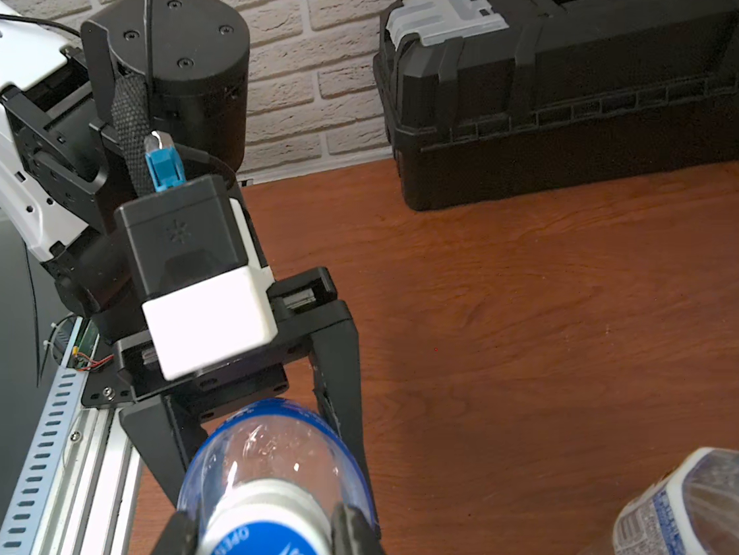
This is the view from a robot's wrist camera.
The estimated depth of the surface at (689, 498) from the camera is 8 inches.
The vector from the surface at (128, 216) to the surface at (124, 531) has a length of 14 inches.
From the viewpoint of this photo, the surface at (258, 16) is 22 inches away.
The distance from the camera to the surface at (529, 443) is 16 inches.
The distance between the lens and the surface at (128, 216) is 4 inches.
